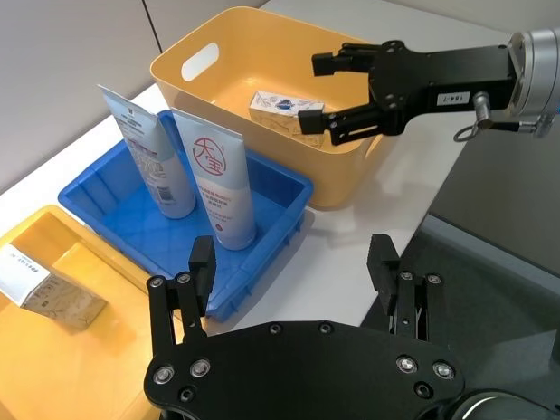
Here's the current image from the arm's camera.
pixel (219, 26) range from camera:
0.484 m.
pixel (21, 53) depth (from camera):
0.421 m.
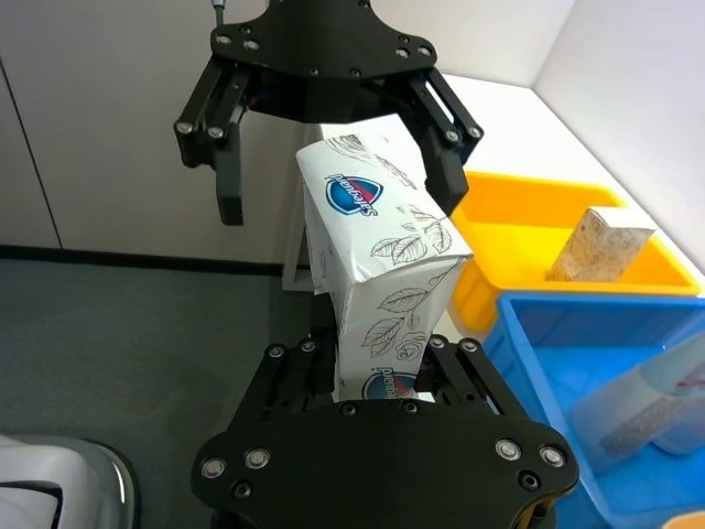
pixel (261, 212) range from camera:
1.123 m.
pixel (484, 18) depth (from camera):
0.876 m.
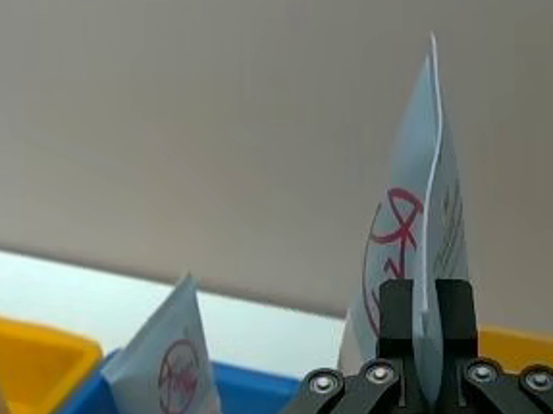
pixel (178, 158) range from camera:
0.604 m.
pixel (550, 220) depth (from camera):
0.505 m.
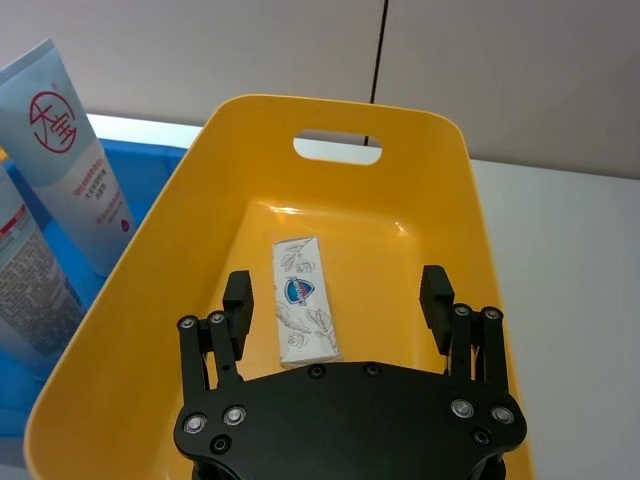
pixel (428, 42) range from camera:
0.377 m.
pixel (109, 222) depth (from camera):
0.296 m.
